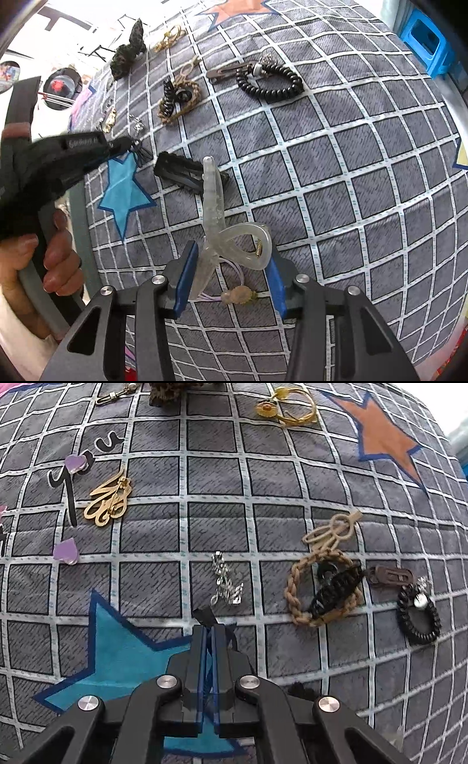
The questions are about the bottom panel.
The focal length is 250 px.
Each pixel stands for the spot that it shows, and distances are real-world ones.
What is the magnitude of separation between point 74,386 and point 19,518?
16.0cm

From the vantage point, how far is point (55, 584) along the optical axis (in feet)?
0.431

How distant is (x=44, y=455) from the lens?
5.79 inches

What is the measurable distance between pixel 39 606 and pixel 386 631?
247mm

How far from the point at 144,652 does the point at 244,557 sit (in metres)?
0.084

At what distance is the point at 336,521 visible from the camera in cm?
17.6

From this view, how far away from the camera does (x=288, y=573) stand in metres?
0.161

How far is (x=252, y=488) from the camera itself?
0.553 feet

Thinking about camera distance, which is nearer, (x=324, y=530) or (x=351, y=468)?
(x=324, y=530)

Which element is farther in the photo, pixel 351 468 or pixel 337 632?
pixel 351 468

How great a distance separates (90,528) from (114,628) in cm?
6.7

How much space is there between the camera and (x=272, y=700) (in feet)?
0.214

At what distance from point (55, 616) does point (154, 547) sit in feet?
0.258

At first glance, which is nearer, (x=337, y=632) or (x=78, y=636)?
(x=78, y=636)

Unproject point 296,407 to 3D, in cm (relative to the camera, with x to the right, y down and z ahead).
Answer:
(6.5, -15.9, 20.1)

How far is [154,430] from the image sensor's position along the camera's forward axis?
16.7cm

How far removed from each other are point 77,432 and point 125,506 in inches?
3.69

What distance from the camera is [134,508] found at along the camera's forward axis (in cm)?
15.2

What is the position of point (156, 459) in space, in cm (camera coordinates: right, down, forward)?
(-5.4, -8.2, 16.2)

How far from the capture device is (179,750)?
4.93 inches

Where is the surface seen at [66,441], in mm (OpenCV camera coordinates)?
(-135, -109, 153)
